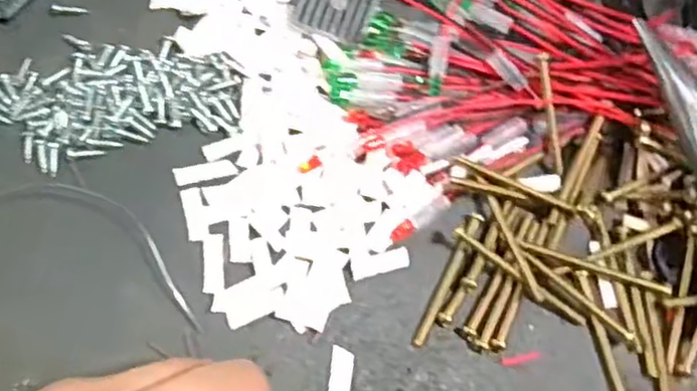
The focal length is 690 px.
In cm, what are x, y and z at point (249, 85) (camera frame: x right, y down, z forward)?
(-4.0, -4.5, 27.6)

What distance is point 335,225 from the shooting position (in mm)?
266

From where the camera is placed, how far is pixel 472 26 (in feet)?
1.005

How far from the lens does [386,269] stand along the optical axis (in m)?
0.264

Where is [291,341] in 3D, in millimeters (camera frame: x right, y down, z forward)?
(-21, 52, 250)

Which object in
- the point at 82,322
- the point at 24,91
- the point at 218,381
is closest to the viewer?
the point at 218,381

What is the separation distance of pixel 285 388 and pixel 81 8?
0.609ft

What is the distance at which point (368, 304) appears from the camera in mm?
258

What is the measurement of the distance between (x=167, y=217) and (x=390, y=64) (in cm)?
10.9

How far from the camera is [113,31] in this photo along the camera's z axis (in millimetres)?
290

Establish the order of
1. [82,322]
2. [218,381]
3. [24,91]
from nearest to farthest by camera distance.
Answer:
[218,381] → [82,322] → [24,91]

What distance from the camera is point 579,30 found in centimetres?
30.1

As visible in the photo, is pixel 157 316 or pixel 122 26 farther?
pixel 122 26

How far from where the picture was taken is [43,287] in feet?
0.816

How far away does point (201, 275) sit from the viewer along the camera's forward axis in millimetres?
252

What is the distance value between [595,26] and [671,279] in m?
0.110

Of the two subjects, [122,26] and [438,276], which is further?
[122,26]

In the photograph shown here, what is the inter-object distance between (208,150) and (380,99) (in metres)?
0.072

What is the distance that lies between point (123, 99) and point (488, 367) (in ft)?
0.572

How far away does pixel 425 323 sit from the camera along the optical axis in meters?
0.258

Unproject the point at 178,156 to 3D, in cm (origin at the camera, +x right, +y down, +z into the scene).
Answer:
(-6.9, -1.6, 27.3)

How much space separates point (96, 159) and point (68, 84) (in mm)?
35

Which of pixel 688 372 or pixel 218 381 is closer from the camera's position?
pixel 218 381
